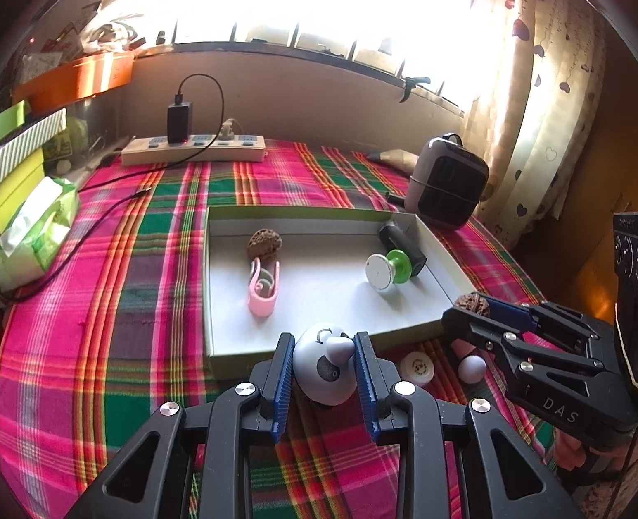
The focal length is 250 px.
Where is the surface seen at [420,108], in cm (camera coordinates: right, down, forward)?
(27.6, -41.9, 57.0)

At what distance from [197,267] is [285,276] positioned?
79 mm

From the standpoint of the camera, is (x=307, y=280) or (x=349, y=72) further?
(x=349, y=72)

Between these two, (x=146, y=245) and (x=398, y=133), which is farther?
(x=398, y=133)

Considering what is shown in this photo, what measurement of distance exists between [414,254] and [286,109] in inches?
18.60

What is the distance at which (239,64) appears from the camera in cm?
42.1

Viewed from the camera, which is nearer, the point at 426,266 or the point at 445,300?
the point at 445,300

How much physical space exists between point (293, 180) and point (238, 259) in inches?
7.59

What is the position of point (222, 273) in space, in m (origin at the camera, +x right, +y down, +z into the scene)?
(-0.081, 0.011, 0.204)

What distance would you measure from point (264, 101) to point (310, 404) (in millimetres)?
587

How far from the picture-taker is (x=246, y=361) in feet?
0.423

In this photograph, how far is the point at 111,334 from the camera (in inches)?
5.35

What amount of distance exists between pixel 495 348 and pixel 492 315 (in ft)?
0.161

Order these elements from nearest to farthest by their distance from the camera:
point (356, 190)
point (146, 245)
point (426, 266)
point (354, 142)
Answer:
point (146, 245), point (426, 266), point (356, 190), point (354, 142)

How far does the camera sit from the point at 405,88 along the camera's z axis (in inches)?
20.66

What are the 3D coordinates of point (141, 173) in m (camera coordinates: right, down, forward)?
(-0.270, -0.135, 0.305)

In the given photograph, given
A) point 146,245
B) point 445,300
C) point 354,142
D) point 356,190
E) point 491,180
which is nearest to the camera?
point 146,245

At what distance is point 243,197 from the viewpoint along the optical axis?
0.300 m

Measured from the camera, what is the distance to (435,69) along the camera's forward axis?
19.78 inches

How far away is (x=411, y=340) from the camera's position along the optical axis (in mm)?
187

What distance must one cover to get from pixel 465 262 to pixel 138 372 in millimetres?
395

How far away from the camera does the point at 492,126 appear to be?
45.0 cm

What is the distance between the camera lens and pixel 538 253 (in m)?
0.770
